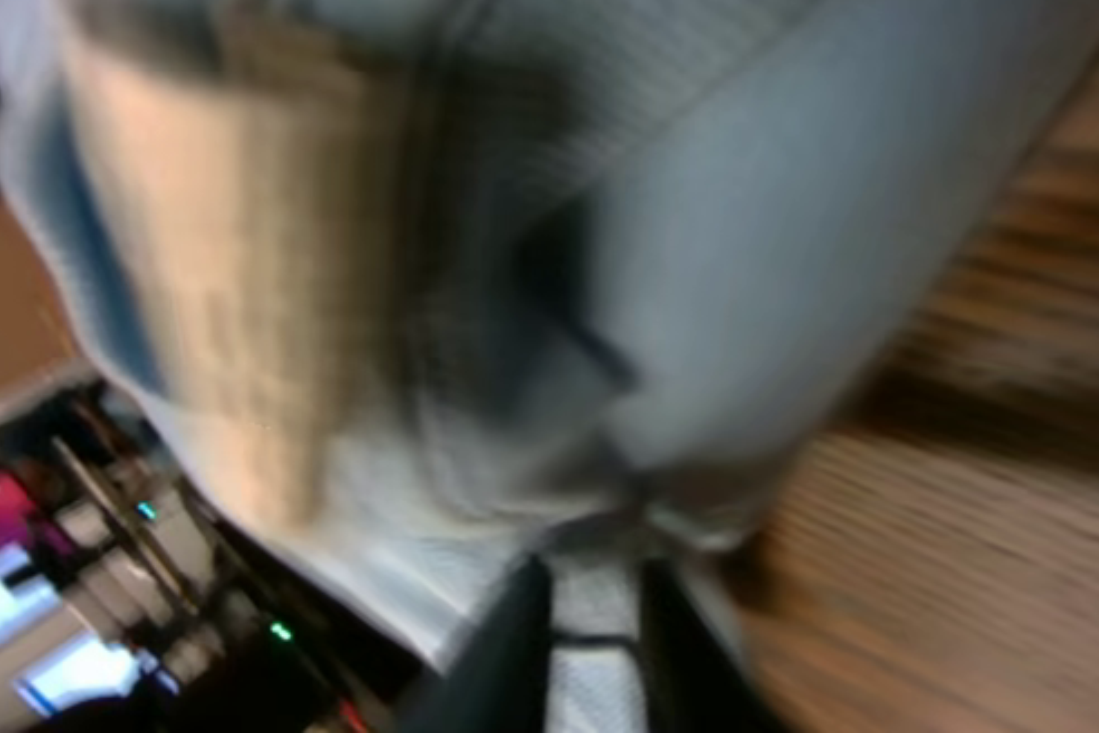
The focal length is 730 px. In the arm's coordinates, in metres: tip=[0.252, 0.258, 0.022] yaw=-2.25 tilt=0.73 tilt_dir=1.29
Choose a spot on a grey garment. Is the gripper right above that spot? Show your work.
Grey garment: pixel (749, 106)
Where the gripper would land: (645, 533)
Offset right in the picture: about 0.004 m
Offset up in the picture: about 0.061 m
Picture right, in the arm's axes = (cos(yaw), sin(yaw)) = (cos(-2.25), sin(-2.25)) = (-0.628, -0.778)
Picture up, in the arm's axes = (-sin(yaw), cos(yaw)) = (0.778, -0.628)
Move = offset right * picture right + offset up * picture up = 0.004 * (-0.628, -0.778) + 0.061 * (0.778, -0.628) = (0.045, -0.041) m
New position = tip + move = (0.252, 0.258) + (0.045, -0.041) = (0.297, 0.217) m
Length of the move = sqrt(0.045^2 + (-0.041)^2) = 0.061 m
Lined up (within 0.02 m)? 0.061 >= 0.02, so no
